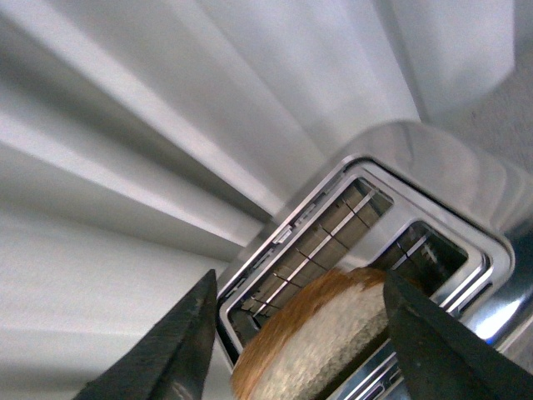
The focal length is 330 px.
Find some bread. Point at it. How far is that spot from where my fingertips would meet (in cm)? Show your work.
Where the fingertips would meet: pixel (292, 278), depth ≈ 10.0 cm
Bread: pixel (330, 321), depth ≈ 15.5 cm
Ahead = object depth - fingertip depth = 15.5 - 10.0 = 5.5 cm
Right of the fingertips ≈ 2.2 cm
Down from the fingertips ≈ 3.2 cm
Distance = √(ahead² + right² + down²) = √(5.5² + 2.2² + 3.2²) = 6.7 cm
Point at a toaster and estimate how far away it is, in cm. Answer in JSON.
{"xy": [413, 202], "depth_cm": 20.3}
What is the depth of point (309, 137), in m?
0.37
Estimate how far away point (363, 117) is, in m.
0.34
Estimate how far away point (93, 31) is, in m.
0.19
